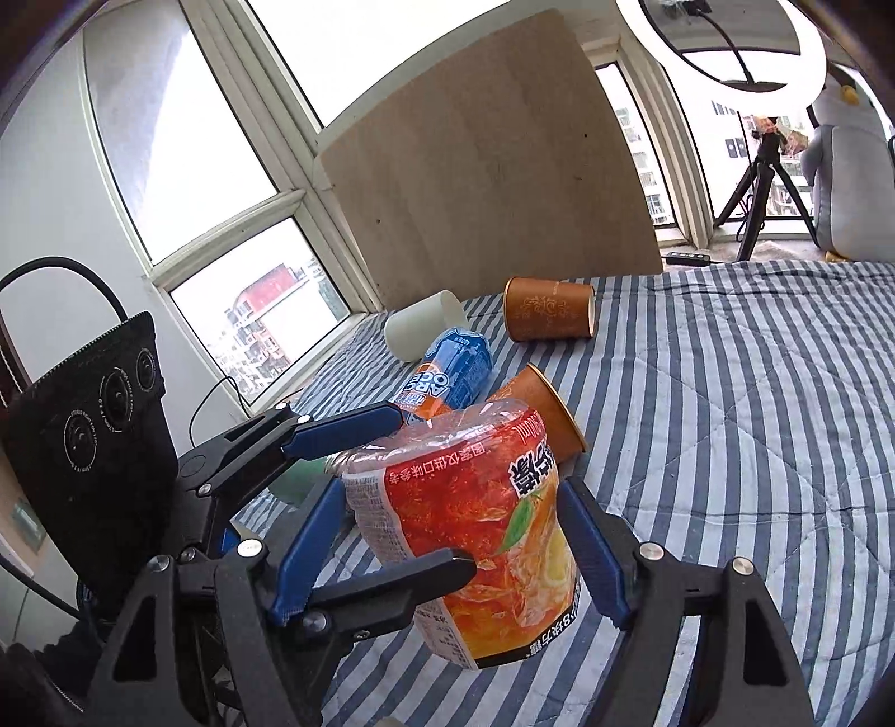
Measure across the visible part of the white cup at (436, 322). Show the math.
Real size: about 11.3 cm
Endpoints: (387, 345), (464, 310)
Size in pixels = sqrt((464 - 387)^2 + (345 - 310)^2) = 85 px
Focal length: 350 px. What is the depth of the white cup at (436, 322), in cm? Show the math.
Depth = focal length * real size / size in pixels = 350 * 11.3 / 85 = 46.5 cm
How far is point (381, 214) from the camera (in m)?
0.593
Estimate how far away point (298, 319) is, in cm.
75.2
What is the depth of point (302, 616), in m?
0.072
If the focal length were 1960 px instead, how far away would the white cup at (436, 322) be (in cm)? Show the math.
Depth = focal length * real size / size in pixels = 1960 * 11.3 / 85 = 260.6 cm
